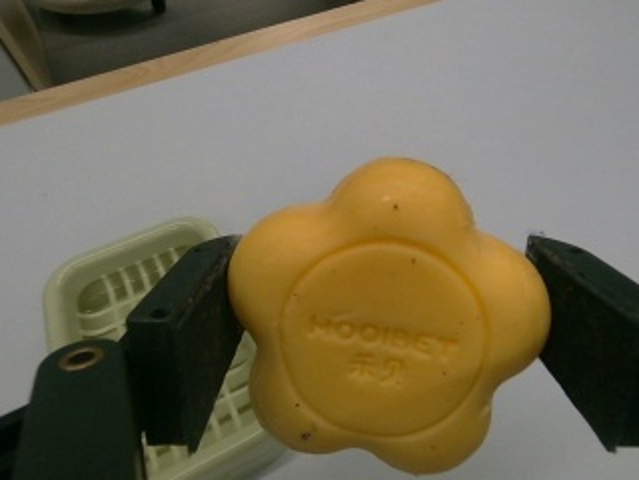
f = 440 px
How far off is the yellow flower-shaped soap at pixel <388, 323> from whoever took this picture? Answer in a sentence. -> The yellow flower-shaped soap at pixel <388, 323> lies at roughly 7 cm from the camera.
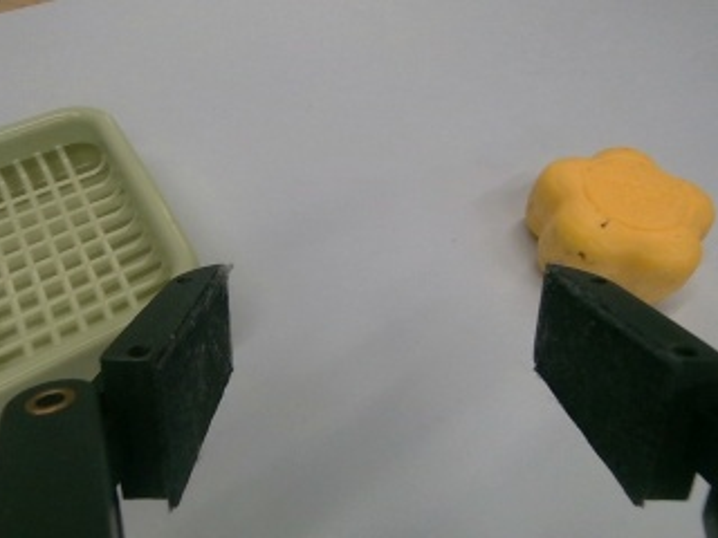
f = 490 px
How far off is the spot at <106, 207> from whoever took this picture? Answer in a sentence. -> The spot at <106, 207> lies at roughly 19 cm from the camera.
